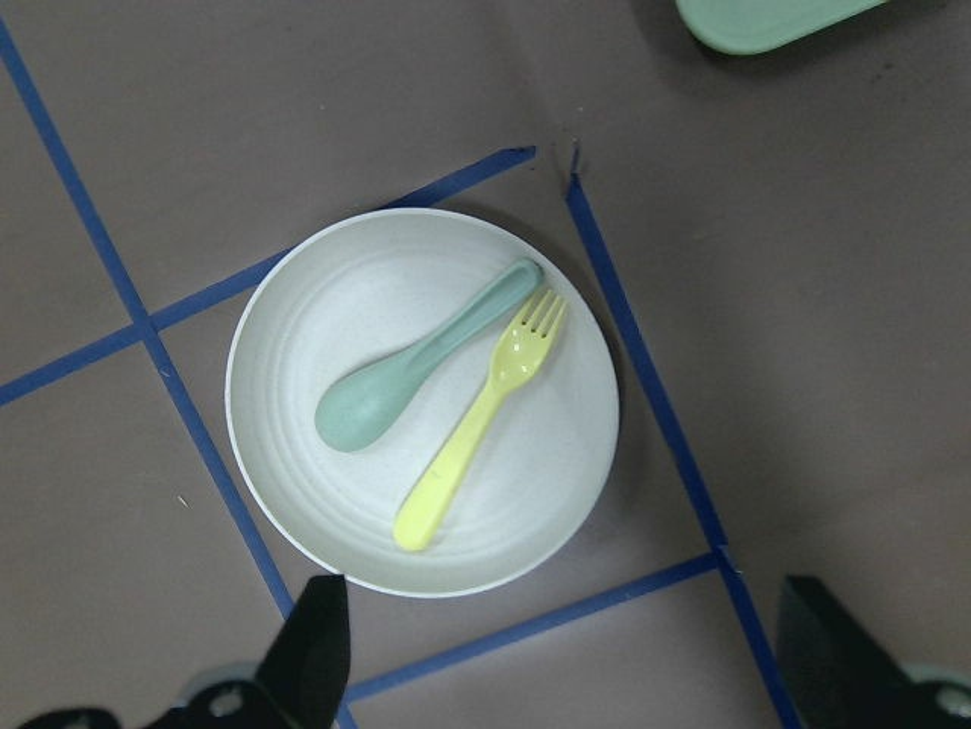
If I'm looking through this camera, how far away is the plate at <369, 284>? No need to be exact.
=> 14 inches.
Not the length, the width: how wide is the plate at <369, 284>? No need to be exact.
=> 8 inches.
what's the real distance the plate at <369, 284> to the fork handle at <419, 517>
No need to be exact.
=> 5 inches.
